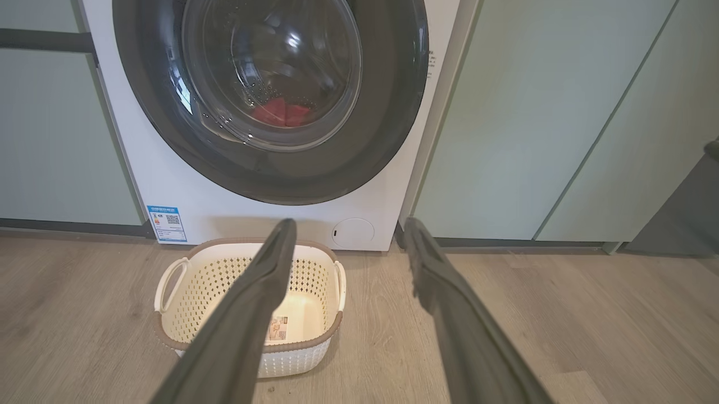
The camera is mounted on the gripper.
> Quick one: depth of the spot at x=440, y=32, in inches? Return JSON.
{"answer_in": 18.4}
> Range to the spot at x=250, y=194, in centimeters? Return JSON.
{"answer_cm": 55.1}
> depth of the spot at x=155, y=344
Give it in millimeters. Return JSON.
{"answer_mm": 518}
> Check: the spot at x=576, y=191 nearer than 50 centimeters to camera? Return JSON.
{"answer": false}
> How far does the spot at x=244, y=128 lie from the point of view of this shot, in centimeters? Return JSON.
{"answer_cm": 54.3}
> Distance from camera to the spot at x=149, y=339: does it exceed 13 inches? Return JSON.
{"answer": true}
